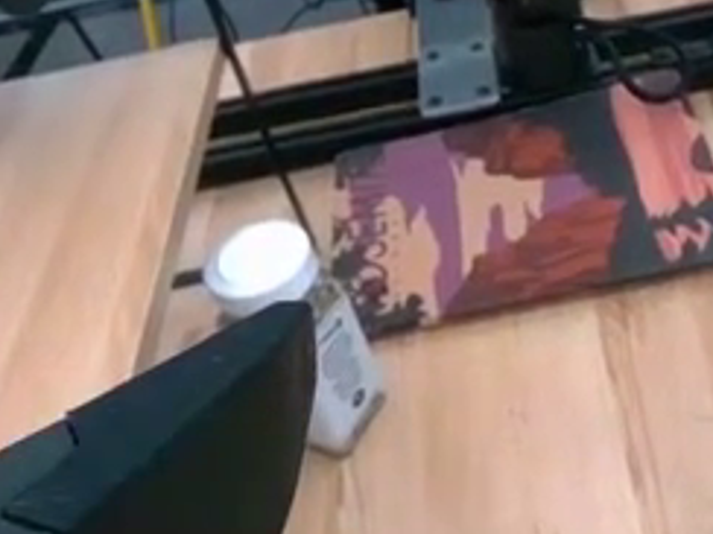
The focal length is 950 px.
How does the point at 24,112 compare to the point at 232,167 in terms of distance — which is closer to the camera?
the point at 24,112

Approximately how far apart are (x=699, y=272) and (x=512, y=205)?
0.367 ft

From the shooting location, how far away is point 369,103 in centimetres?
63.3

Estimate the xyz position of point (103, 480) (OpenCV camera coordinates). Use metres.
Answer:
(-0.017, 0.014, 0.069)

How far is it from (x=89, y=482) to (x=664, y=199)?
46.0 centimetres

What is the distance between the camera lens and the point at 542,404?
1.419 feet

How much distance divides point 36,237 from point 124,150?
53mm

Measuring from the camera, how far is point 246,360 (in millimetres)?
89

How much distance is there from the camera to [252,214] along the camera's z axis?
596 mm

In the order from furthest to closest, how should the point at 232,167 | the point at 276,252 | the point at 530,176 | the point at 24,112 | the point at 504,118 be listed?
the point at 232,167 > the point at 504,118 > the point at 530,176 > the point at 24,112 > the point at 276,252

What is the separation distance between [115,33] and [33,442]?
8.931 feet

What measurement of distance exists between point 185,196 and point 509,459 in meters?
0.177

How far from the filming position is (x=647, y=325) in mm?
447

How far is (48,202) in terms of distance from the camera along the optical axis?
39.2 centimetres

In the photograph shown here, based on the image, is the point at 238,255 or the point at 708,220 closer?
the point at 238,255

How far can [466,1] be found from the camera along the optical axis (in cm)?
67.5

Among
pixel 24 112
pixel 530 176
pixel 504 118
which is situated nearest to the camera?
pixel 24 112

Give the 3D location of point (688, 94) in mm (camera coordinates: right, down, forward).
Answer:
(207, -107, 563)

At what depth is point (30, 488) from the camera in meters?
0.068

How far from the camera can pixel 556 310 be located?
47.0 cm

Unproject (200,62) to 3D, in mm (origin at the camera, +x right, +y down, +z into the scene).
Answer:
(-71, -95, 447)

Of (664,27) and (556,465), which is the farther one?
(664,27)

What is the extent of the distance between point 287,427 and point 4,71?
108.08 inches
